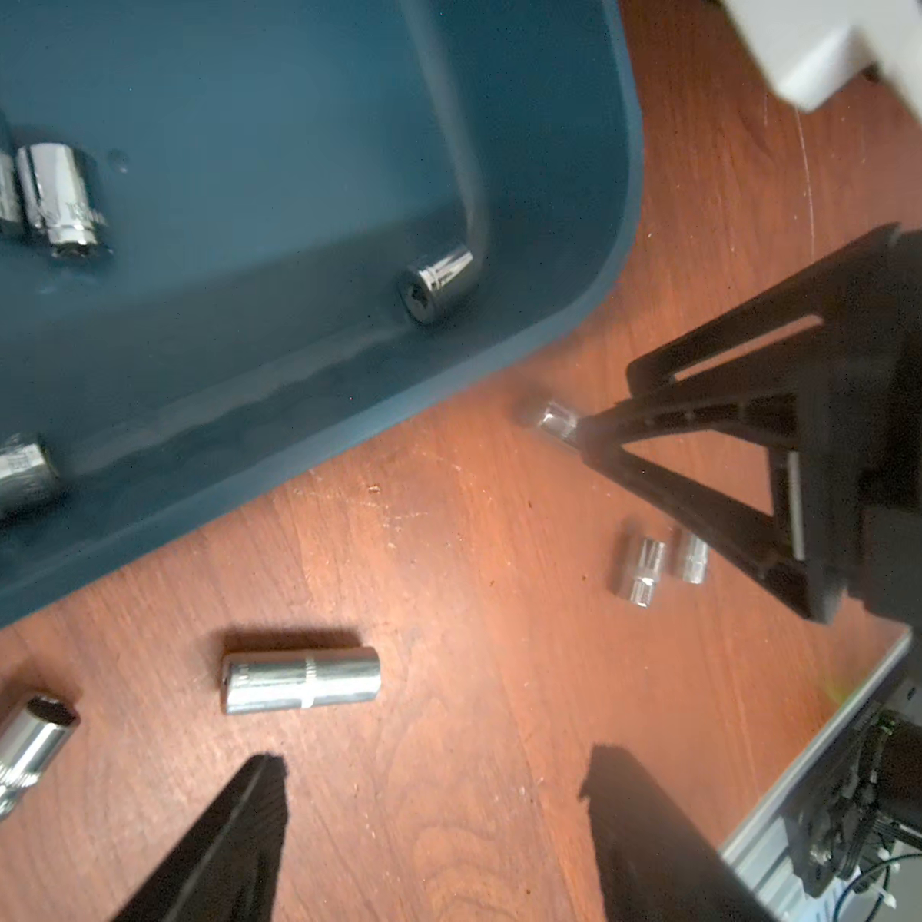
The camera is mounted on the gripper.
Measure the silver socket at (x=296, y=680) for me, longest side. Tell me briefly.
1.9 in or so.
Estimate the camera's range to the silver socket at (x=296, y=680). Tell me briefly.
Estimated at 6.2 in.
